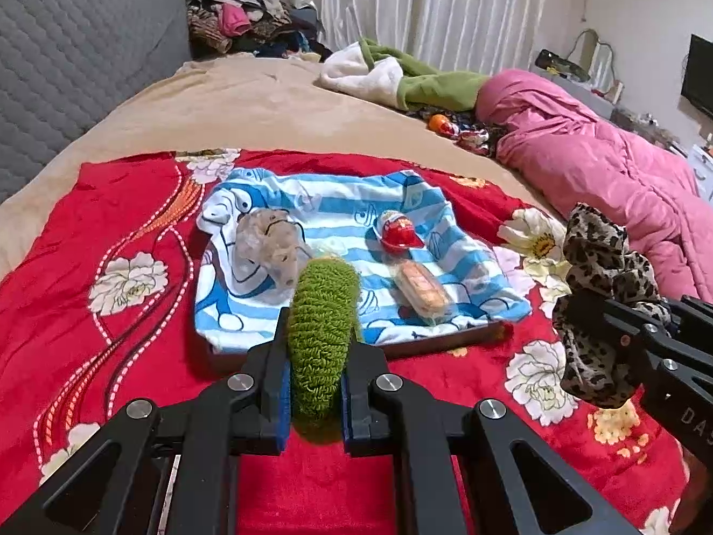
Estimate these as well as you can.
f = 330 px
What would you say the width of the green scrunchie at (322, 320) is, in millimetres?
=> roughly 17 millimetres
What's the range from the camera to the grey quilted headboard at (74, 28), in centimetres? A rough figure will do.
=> roughly 57 centimetres
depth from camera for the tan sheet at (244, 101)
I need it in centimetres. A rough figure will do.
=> roughly 87 centimetres
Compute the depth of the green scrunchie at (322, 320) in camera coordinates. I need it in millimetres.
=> roughly 90 millimetres
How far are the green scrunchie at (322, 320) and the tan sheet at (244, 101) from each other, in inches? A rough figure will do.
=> roughly 35 inches
